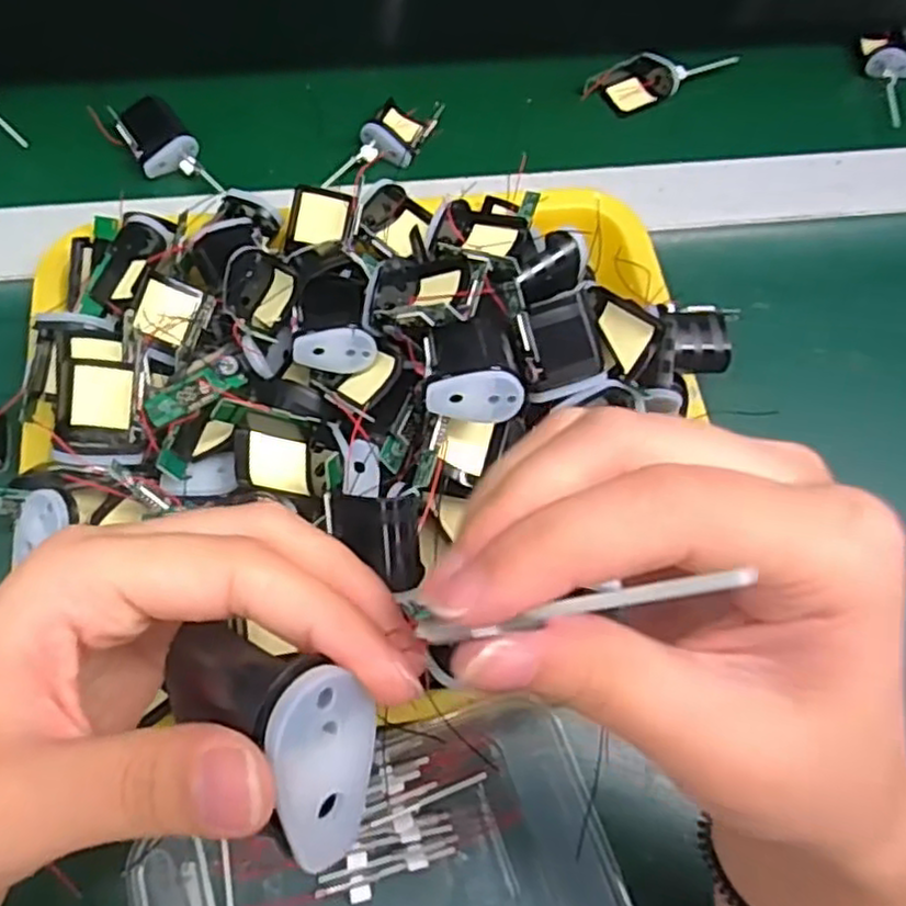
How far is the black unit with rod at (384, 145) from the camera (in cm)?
46.9
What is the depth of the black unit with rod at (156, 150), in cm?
45.7
